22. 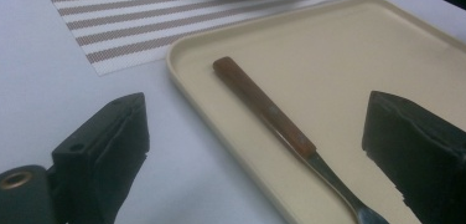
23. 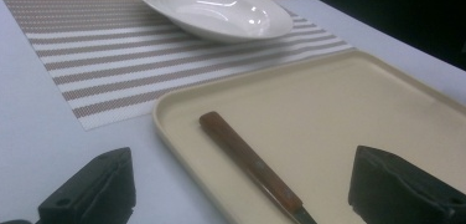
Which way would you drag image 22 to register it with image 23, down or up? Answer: down
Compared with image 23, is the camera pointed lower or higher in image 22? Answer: lower
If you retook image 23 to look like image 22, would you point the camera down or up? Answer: down
